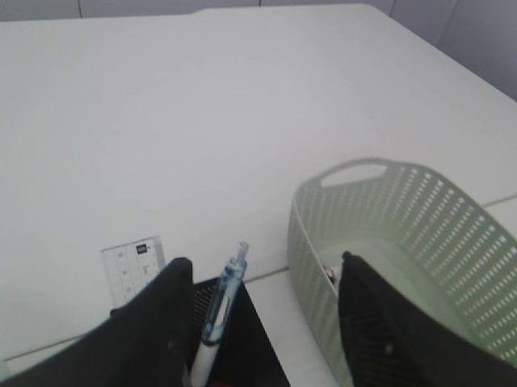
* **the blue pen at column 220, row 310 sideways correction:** 25mm to the left
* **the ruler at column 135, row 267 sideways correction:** 66mm to the left
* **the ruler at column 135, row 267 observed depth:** 204mm
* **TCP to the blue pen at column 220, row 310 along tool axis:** 80mm
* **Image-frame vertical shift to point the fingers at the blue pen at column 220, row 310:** down
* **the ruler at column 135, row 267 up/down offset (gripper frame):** 42mm down
